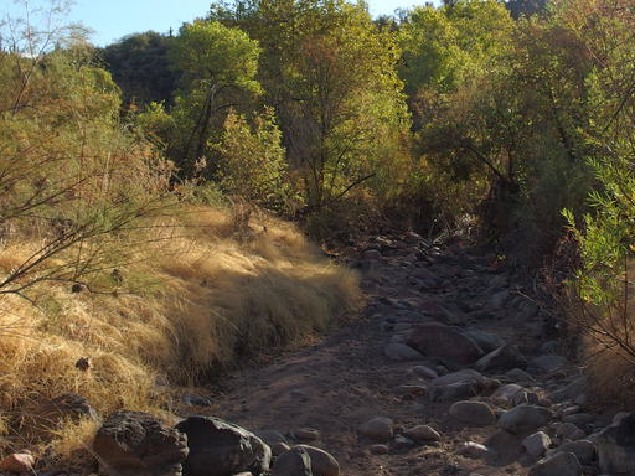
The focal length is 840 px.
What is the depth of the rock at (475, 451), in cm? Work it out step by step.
Edges: (457, 447), (490, 453)
Real size ≈ 24.4 cm
Size in the image = √((490 - 457)² + (453 - 447)²) = 34 px
Distance from the camera = focal length × real size / size in the image = 840 × 24.4 / 34 = 602.8 cm
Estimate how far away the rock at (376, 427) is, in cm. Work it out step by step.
Edges: (358, 429), (395, 429)
Real size ≈ 28.6 cm
Size in the image = 395 - 358 = 37 px
Distance from the camera = focal length × real size / size in the image = 840 × 28.6 / 37 = 649.3 cm
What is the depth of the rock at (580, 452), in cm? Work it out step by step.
Edges: (559, 448), (595, 448)
Real size ≈ 24.2 cm
Size in the image = 595 - 559 = 36 px
Distance from the camera = focal length × real size / size in the image = 840 × 24.2 / 36 = 564.7 cm
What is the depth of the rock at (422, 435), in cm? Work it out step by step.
Edges: (402, 434), (441, 435)
Real size ≈ 29.3 cm
Size in the image = √((441 - 402)² + (435 - 434)²) = 39 px
Distance from the camera = focal length × real size / size in the image = 840 × 29.3 / 39 = 631.1 cm
